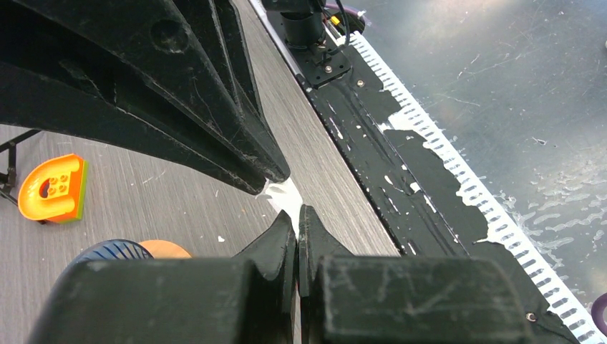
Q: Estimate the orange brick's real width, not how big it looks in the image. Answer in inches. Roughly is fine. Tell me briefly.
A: Somewhere near 3 inches.
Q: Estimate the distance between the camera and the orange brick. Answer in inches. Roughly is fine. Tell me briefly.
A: 17 inches or so.
